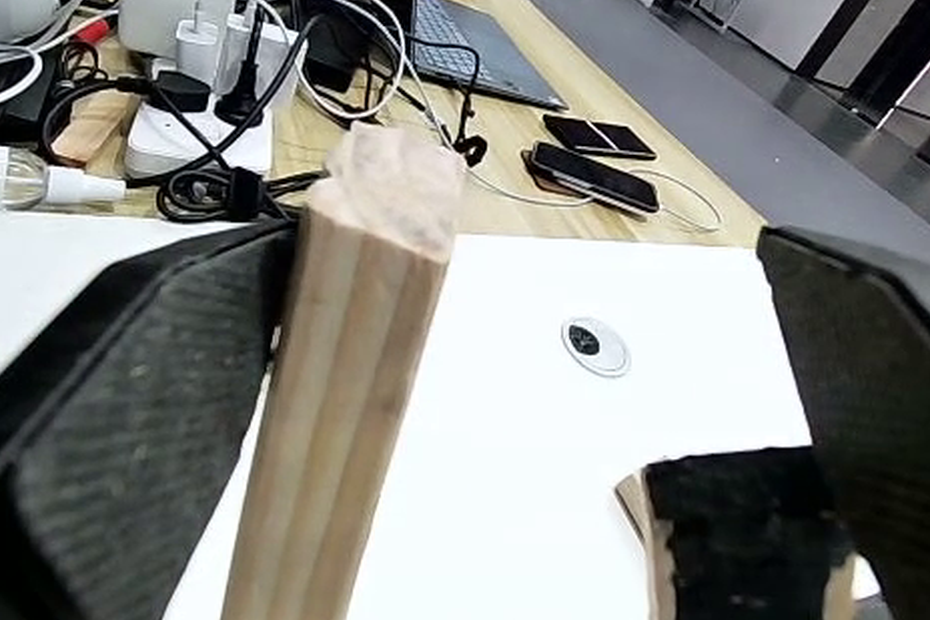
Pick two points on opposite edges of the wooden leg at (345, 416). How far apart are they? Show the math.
Physical size ~ 1.9 cm
Opposite edges: (270, 401), (397, 427)
Size in pixels = sqrt((397 - 270)**2 + (427 - 401)**2) = 130 px
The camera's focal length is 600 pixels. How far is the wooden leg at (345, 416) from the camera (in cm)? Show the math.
Depth = focal length * physical size / size in pixels = 600 * 1.9 / 130 = 8.8 cm
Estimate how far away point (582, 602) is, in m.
0.301
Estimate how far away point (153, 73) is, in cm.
44.2
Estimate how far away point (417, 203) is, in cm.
9.2
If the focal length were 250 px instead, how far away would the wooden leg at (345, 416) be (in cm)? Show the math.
Depth = focal length * physical size / size in pixels = 250 * 1.9 / 130 = 3.7 cm
